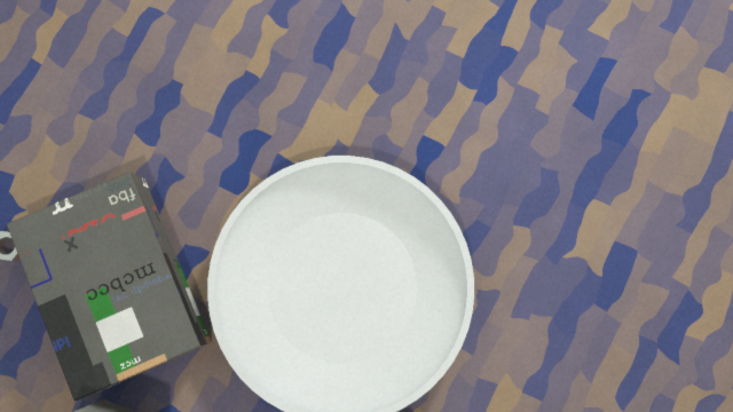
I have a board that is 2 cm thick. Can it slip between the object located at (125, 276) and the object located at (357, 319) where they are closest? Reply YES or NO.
NO

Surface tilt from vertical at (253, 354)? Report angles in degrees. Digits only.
57

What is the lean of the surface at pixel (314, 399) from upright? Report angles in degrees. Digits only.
53

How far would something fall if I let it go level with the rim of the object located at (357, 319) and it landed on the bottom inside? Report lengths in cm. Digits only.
2

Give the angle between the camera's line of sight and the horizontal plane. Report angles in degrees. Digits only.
84

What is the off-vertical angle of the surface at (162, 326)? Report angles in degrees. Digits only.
90

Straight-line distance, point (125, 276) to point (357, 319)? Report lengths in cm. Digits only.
16

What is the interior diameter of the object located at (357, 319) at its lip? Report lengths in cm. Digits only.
17

